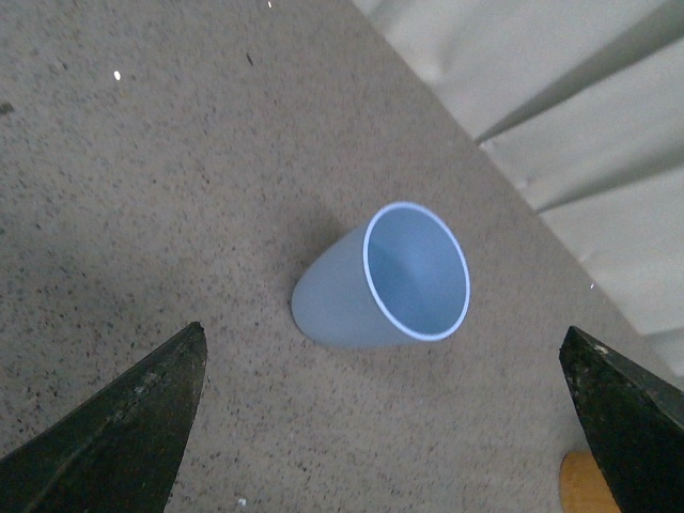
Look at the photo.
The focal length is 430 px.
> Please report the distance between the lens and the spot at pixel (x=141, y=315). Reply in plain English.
Measured from the camera, the spot at pixel (x=141, y=315) is 24.3 centimetres away.
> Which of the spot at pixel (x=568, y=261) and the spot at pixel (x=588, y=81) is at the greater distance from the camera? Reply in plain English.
Of the spot at pixel (x=568, y=261) and the spot at pixel (x=588, y=81), the one sitting further away is the spot at pixel (x=568, y=261).
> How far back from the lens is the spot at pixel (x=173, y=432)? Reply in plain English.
Relative to the camera, the spot at pixel (x=173, y=432) sits at a depth of 8.6 centimetres.
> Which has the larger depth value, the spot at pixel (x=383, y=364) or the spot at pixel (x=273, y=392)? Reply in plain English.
Of the spot at pixel (x=383, y=364) and the spot at pixel (x=273, y=392), the more remote from the camera is the spot at pixel (x=383, y=364).
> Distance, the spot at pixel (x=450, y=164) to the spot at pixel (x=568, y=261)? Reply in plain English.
The spot at pixel (x=450, y=164) and the spot at pixel (x=568, y=261) are 22.7 centimetres apart.
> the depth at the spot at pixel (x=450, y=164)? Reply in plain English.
The spot at pixel (x=450, y=164) appears at a camera distance of 47.1 centimetres.
